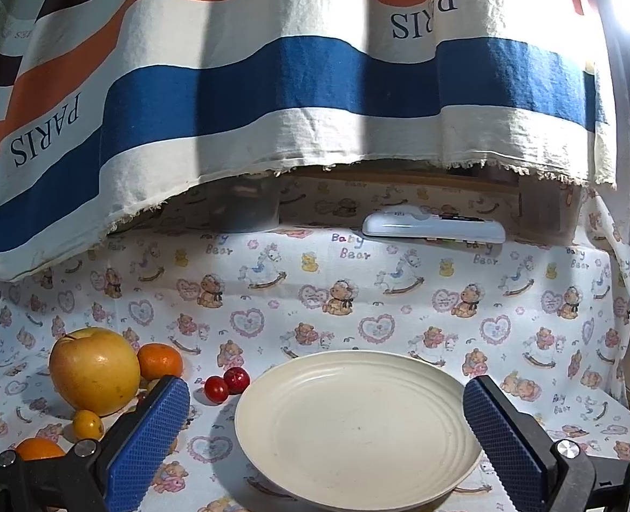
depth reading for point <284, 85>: 22.9 centimetres
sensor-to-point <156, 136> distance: 21.6 centimetres
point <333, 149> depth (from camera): 25.2 centimetres
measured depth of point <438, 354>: 31.5 centimetres
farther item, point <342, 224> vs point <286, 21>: point <342, 224>
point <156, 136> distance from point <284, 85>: 10.3 centimetres
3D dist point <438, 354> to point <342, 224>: 17.7 centimetres
